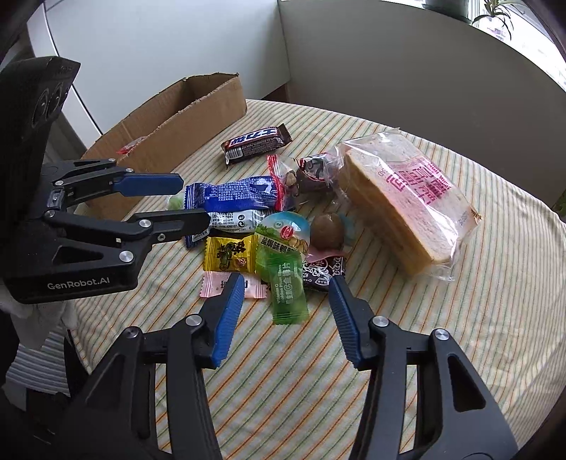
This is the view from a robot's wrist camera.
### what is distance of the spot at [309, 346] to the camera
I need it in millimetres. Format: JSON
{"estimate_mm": 121}

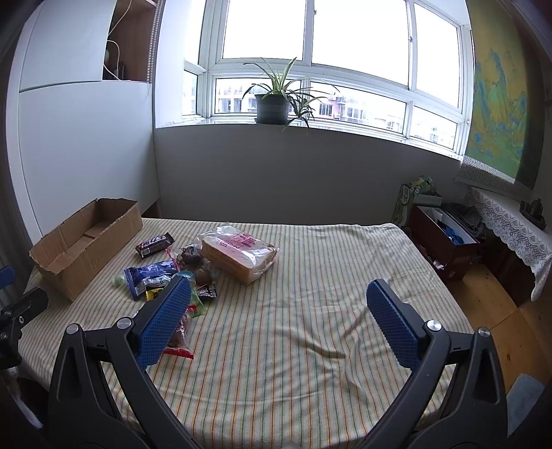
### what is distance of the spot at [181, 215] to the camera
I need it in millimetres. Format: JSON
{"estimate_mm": 909}

